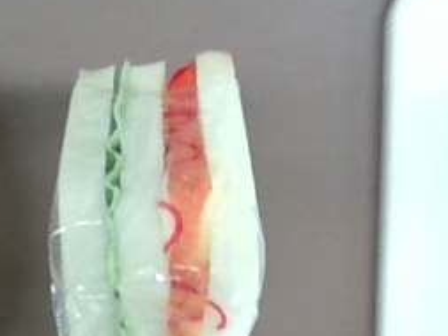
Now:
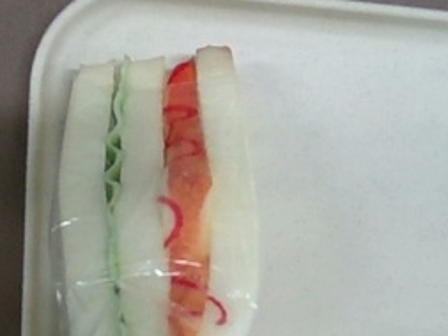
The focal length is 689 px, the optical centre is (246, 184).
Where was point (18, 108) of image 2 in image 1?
[380, 44]
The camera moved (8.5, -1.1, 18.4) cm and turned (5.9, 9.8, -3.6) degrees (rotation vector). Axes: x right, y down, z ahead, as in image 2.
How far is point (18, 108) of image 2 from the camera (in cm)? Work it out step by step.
In image 1: (380, 44)
Lens distortion: small
With the camera's turn undone = (380, 44) rotated by (-5.9, -9.8, 3.6) degrees = (265, 123)
Shift in x = 265 - 18 = 247 px
Pixels from centre = 265 - 246 = 19 px
Depth = (focal length × move right - pixels from centre × move ahead) / shift = (689 × 8.5 - 19 × 18.4) / 247 = (5856.5 - 349.6) / 247 = 5506.9 / 247 = 22.3 cm
